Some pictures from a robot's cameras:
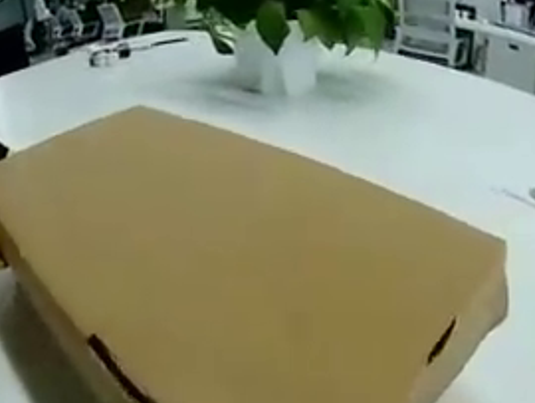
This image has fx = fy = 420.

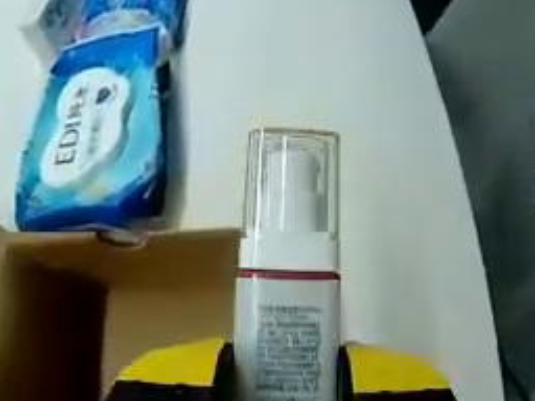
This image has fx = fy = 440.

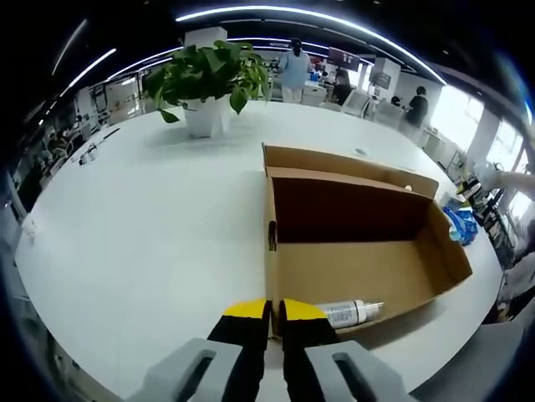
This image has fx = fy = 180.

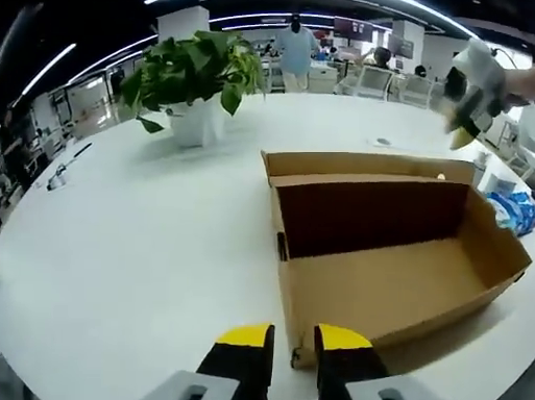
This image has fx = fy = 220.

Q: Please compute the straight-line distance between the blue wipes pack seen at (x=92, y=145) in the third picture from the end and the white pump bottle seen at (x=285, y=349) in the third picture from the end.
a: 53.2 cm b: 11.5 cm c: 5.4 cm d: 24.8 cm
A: d: 24.8 cm
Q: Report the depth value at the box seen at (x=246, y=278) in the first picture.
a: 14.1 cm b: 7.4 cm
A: a: 14.1 cm
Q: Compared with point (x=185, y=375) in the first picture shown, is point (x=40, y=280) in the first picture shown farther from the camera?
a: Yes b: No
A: a: Yes
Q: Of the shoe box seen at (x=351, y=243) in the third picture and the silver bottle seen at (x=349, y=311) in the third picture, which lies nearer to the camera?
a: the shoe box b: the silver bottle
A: b: the silver bottle
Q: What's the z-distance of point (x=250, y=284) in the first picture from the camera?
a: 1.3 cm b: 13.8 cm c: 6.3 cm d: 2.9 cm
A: b: 13.8 cm
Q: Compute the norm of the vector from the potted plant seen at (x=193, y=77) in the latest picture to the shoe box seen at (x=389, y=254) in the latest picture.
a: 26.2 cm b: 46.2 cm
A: b: 46.2 cm
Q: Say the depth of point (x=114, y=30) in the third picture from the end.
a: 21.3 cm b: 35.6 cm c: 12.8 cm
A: b: 35.6 cm
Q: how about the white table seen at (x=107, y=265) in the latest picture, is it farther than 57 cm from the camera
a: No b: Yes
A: a: No
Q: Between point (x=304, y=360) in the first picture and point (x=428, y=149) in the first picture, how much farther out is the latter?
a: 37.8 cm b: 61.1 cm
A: a: 37.8 cm
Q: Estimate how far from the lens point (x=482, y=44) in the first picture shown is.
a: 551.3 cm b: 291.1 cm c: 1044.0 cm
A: b: 291.1 cm
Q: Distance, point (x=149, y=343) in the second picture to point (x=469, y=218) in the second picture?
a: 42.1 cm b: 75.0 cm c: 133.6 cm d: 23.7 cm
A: d: 23.7 cm
